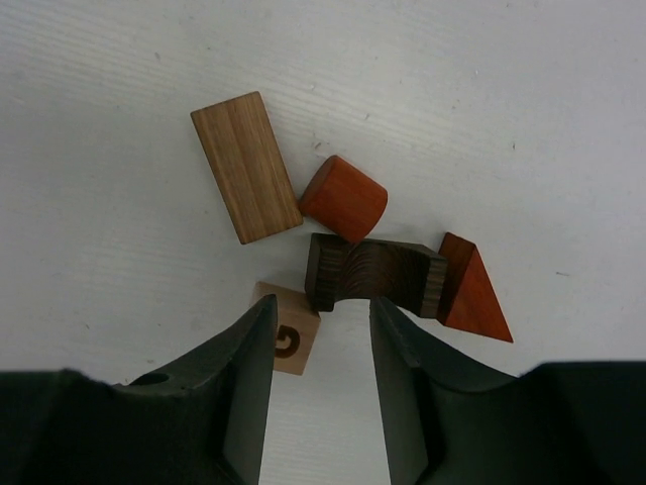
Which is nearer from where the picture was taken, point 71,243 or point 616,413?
point 616,413

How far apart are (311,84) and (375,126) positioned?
0.109 ft

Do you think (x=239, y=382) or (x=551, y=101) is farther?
(x=551, y=101)

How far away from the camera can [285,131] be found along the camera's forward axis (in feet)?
0.55

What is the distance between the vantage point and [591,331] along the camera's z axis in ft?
0.77

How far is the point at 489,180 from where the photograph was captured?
196 mm

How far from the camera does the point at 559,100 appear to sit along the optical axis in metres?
0.19

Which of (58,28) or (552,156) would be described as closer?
(58,28)

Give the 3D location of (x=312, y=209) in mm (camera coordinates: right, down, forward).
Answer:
(-8, -16, 160)

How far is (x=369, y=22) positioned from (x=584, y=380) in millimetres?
168

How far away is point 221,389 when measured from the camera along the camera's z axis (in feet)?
0.22

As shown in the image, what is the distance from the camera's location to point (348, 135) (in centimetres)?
17.2

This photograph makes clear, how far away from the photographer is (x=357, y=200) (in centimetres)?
16.1

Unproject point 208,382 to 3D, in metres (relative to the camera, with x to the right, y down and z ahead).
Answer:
(-0.021, 0.023, 0.069)

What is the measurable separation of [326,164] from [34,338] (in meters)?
0.15

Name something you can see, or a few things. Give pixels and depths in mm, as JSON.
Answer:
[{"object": "red wedge", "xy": [469, 289], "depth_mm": 180}, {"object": "red cylinder", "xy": [344, 198], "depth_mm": 160}, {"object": "dark arch", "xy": [375, 275], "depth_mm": 174}]

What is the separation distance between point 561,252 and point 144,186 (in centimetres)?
21.2

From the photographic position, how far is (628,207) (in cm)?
21.7
